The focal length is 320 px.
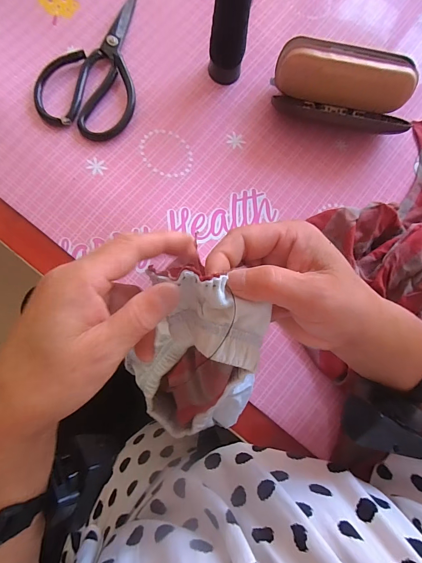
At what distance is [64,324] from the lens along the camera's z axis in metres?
0.163

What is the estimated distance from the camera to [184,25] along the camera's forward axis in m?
0.399

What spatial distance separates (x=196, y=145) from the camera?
0.373 m

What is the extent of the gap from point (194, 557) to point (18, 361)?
17.3cm

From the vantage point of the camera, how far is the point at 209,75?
1.262 feet

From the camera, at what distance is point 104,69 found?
0.376 meters

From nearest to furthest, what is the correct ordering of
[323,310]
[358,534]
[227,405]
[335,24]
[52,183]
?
1. [323,310]
2. [358,534]
3. [227,405]
4. [52,183]
5. [335,24]

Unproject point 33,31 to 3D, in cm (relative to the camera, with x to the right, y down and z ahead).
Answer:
(-21.1, -29.6, 38.2)

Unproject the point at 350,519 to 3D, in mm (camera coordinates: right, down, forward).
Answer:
(98, 167, 220)

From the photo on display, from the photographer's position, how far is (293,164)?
1.243ft

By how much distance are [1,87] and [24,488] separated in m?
0.406

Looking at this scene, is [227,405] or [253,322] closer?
[253,322]

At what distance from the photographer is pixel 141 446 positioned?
0.398 m

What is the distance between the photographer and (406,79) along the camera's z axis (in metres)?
0.352

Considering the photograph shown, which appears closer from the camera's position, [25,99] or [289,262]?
[289,262]

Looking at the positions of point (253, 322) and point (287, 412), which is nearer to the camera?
point (253, 322)

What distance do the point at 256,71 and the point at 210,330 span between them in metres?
0.350

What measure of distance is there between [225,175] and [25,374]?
0.292 m

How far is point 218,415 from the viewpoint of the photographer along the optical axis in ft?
1.059

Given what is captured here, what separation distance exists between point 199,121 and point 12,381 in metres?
0.335

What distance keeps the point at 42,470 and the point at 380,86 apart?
1.572 ft

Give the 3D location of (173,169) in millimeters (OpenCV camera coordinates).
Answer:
(-43, -129, 367)

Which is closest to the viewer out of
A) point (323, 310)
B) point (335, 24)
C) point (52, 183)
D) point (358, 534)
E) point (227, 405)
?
point (323, 310)
